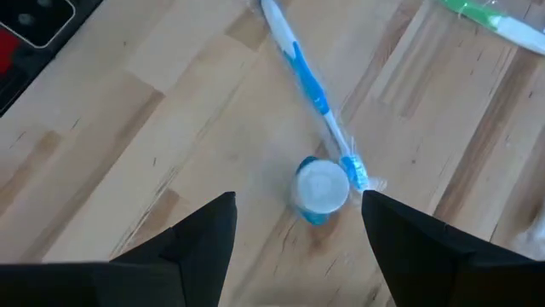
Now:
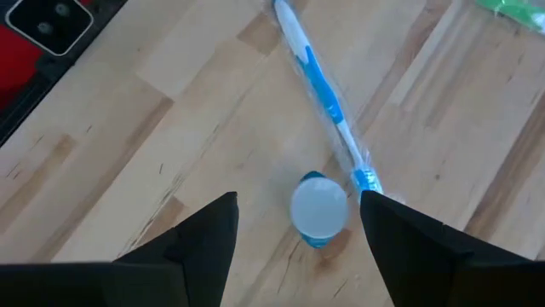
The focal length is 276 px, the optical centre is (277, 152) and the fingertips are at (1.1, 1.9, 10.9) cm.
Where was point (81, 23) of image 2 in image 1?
[64, 14]
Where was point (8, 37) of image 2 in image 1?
out of view
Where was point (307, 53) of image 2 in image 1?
[295, 48]
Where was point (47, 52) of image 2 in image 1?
[27, 44]
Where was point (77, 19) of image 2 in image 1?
[60, 10]
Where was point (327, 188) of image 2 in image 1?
[331, 171]
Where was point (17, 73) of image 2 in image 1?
out of view
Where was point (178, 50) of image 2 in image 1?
[166, 45]
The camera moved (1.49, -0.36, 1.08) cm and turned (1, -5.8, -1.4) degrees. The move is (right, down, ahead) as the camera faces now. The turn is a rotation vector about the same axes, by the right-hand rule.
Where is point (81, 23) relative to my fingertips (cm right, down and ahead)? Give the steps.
Match in image 1: (64, 14)
Lens distortion: small
Corrected for the turn = (64, 14) rotated by (-1, 5.8, 1.4) degrees = (110, 25)
Shift in x = 110 − 81 = 29 px
Pixels from centre = 110 − 277 = -167 px
Depth = (focal length × move right − pixels from centre × move ahead) ÷ shift = (276 × 1.49 − (-167) × 1.08) ÷ 29 = (411.24 − (-180.36)) ÷ 29 = 591.6 ÷ 29 = 20.4 cm
Right of the camera ≈ -14.8 cm
Down from the camera ≈ -9.7 cm
From the fingertips = (right, down, depth) − fingertips = (-14.8, -9.7, 20.4) − (1.1, 1.9, 10.9) = (-15.9, -11.6, 9.5) cm
Would the fingertips close on that exact spot? no
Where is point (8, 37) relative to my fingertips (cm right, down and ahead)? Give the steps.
Match in image 1: out of view, so can't triangulate
Estimated depth ≈ 20.3 cm
Right of the camera ≈ -20.1 cm
Down from the camera ≈ -8.5 cm
From the fingertips = (right, down, depth) − fingertips = (-20.1, -8.5, 20.3) − (1.1, 1.9, 10.9) = (-21.2, -10.4, 9.4) cm
Would the fingertips close on that exact spot? no
